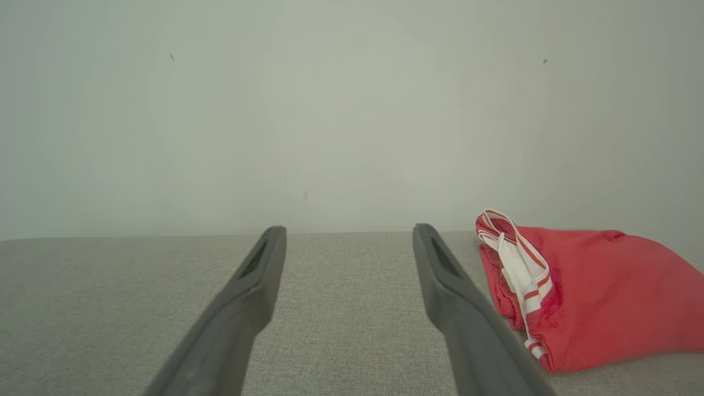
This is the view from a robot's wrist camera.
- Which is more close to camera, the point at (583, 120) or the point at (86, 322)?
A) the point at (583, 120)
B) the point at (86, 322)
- B)
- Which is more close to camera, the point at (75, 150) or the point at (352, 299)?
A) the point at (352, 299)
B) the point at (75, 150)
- A)
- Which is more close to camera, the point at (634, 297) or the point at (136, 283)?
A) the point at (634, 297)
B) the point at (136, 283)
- A)
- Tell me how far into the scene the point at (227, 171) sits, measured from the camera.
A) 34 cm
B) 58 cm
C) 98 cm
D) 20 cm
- B)
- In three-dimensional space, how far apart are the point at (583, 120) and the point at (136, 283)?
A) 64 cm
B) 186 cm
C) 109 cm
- A)
